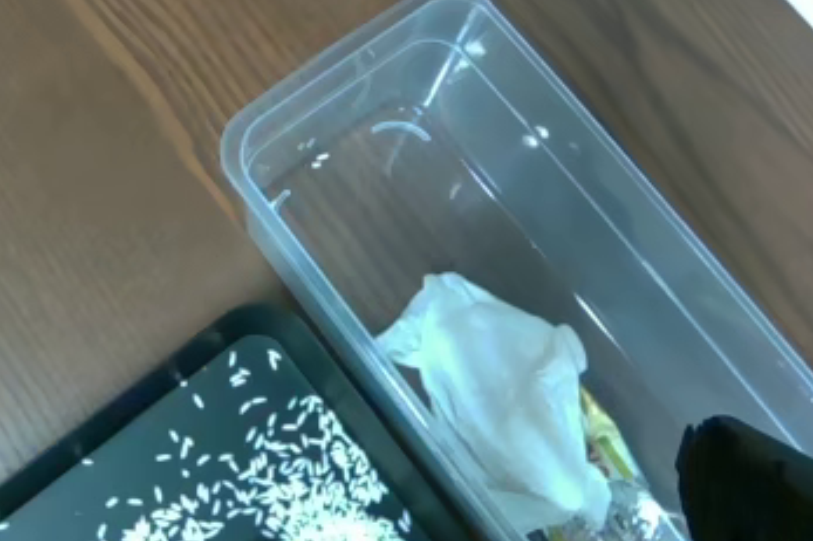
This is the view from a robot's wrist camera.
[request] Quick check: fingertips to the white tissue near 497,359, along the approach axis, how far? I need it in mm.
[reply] 217 mm from the fingertips.
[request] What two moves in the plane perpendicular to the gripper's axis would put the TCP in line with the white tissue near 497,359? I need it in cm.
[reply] Shift 8.3 cm right and 15.6 cm down.
